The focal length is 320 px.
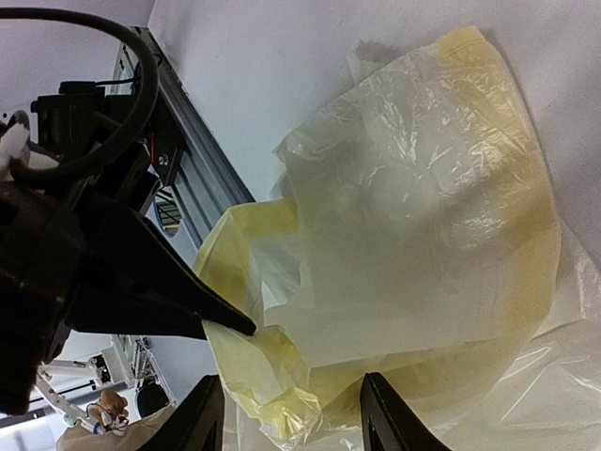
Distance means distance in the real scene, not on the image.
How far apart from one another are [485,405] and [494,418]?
0.039ft

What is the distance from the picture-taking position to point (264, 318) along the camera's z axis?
0.504 feet

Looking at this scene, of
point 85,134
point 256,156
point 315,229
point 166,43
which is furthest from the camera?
point 166,43

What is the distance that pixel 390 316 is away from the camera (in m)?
0.188

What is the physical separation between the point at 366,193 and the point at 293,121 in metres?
0.081

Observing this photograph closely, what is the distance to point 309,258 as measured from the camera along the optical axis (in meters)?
0.229

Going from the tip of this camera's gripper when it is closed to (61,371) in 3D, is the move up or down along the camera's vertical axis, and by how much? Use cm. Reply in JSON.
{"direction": "down", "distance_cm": 36.8}

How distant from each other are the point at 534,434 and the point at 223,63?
37.9 cm

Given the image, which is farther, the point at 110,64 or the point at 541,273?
the point at 110,64

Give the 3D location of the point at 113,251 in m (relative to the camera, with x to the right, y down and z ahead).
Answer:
(-0.064, 0.009, 0.102)

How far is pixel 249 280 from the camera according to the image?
0.179 meters

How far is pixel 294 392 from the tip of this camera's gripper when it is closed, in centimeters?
1.4

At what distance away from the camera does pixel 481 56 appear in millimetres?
124

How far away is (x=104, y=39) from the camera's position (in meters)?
0.406

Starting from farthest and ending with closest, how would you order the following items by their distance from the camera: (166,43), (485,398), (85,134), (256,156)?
(166,43)
(256,156)
(485,398)
(85,134)

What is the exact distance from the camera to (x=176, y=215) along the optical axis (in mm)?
372

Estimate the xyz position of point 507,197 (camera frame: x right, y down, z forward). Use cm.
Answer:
(9.9, -1.3, 12.6)

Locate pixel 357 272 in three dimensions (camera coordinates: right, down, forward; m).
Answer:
(0.040, 0.029, 0.201)

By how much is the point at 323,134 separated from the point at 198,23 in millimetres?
232

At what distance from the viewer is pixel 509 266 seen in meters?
0.129

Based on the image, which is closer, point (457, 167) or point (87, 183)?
point (87, 183)

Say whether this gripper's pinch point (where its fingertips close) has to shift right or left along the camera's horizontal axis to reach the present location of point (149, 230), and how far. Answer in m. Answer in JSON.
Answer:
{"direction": "left", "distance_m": 0.051}

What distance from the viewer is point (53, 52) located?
365 mm

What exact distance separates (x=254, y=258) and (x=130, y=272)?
10.6 centimetres

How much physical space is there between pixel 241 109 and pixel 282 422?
24.2 centimetres

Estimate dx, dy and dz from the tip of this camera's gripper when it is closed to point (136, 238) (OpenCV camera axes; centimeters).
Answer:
(-5.5, -4.8, 1.3)

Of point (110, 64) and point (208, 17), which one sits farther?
point (110, 64)
